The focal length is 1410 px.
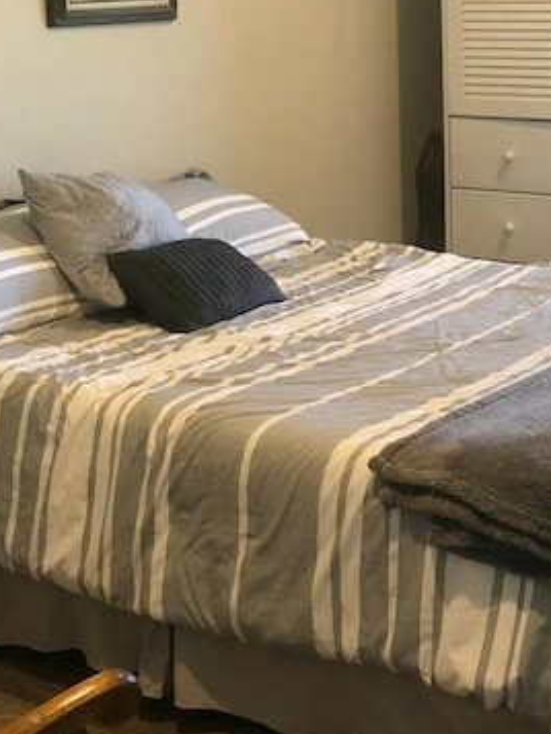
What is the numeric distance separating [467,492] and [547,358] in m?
0.71

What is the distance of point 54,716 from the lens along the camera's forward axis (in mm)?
1713

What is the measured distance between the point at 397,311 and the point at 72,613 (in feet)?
3.29

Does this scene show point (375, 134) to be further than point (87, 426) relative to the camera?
Yes

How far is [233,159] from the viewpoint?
4309 millimetres

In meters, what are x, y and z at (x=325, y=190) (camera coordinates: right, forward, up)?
(0.17, 4.69, 0.59)

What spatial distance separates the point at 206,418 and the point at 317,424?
22cm

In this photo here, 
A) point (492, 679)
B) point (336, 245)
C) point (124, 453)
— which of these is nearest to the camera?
point (492, 679)

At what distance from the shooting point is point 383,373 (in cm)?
284

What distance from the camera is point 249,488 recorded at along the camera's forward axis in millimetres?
2528

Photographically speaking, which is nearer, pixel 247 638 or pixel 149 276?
pixel 247 638

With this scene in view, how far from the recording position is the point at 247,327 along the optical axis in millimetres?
3221

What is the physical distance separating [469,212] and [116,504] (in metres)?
2.29

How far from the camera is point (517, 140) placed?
14.8 ft

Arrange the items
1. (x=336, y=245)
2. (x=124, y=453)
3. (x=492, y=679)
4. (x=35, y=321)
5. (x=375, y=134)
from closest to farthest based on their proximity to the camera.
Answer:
1. (x=492, y=679)
2. (x=124, y=453)
3. (x=35, y=321)
4. (x=336, y=245)
5. (x=375, y=134)

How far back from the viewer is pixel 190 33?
13.4 ft

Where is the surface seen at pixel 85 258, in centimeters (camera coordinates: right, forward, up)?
(-43, 327, 25)

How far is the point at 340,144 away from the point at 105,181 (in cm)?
144

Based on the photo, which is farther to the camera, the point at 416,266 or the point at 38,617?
the point at 416,266

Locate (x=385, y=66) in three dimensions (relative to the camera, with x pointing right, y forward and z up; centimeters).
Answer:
(38, 487, 105)

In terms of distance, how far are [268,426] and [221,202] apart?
4.50 ft

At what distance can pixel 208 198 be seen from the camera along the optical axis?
3.81 metres

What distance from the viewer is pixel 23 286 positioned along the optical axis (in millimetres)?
3221
